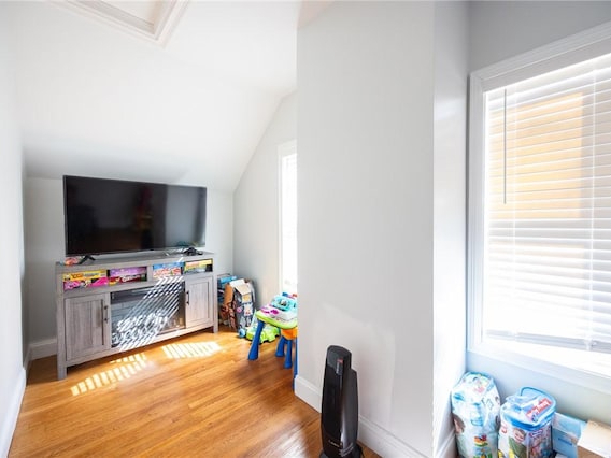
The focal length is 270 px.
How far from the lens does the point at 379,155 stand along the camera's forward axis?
57.7 inches

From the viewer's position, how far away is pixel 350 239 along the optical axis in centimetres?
163

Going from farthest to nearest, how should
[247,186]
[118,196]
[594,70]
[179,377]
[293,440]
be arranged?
[247,186], [118,196], [179,377], [293,440], [594,70]

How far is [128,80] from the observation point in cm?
225

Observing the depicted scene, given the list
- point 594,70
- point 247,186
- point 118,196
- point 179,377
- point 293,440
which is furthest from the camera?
point 247,186

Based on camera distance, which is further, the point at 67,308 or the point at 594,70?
the point at 67,308

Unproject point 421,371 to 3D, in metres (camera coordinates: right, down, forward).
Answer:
(0.56, 0.69, 1.33)

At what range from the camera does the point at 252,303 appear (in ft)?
10.5

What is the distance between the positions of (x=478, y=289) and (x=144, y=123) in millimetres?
2985

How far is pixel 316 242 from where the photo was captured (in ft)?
6.05

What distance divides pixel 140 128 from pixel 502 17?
284 centimetres

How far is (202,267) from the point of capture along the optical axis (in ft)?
10.1

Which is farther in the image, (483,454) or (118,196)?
(118,196)

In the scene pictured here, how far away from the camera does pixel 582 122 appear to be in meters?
1.27

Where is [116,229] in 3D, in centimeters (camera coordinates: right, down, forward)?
(-178, 1, 262)

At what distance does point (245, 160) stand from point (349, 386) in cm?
283

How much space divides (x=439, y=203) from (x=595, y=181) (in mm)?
688

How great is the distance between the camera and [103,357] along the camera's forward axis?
8.25 feet

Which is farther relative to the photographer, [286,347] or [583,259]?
[286,347]

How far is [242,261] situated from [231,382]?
1.72 m

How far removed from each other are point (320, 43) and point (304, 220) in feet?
3.80

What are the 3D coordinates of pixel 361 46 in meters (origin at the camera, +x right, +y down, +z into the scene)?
(0.32, -1.02, 1.54)

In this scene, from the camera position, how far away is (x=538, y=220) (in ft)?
4.55
